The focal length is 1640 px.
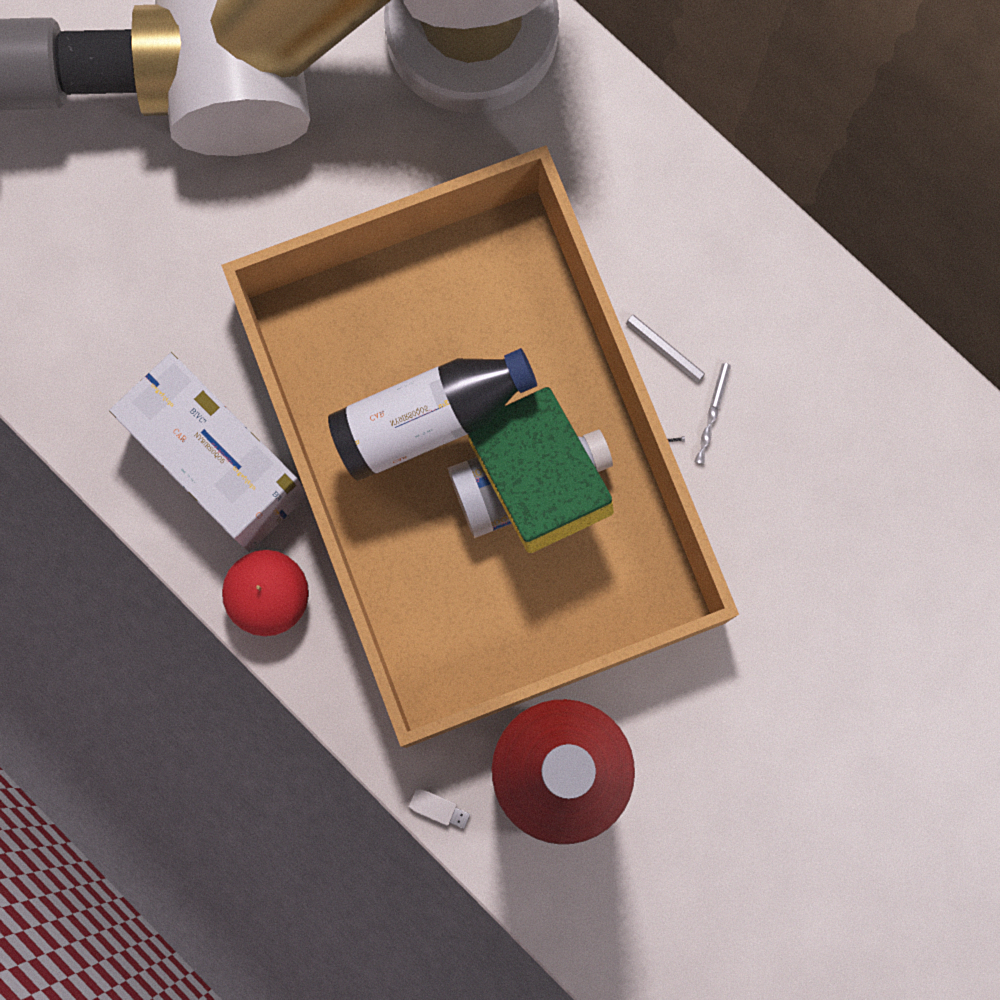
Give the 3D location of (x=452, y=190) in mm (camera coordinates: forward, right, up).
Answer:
(1230, -36, 232)

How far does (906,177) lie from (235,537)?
684 mm

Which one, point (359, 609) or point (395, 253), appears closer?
point (359, 609)

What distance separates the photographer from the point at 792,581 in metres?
1.257

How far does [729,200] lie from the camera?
1.307 meters

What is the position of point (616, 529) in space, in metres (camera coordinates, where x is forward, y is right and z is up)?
(1.261, 0.090, -0.023)

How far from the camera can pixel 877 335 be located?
128.9 cm

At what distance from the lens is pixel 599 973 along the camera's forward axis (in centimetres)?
121.0

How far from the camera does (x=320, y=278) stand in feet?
4.241

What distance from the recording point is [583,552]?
1258 millimetres

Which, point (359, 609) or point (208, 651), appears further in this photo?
point (208, 651)

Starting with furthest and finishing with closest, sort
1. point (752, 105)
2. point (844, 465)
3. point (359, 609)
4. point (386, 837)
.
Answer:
point (386, 837), point (752, 105), point (844, 465), point (359, 609)

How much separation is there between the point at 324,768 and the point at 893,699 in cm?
83.3

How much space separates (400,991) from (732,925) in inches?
28.95

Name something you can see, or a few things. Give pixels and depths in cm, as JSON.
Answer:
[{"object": "box", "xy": [209, 452], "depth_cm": 119.5}]

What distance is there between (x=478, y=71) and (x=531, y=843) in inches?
23.53

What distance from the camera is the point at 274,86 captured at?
1.210 metres

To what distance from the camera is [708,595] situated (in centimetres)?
122.8
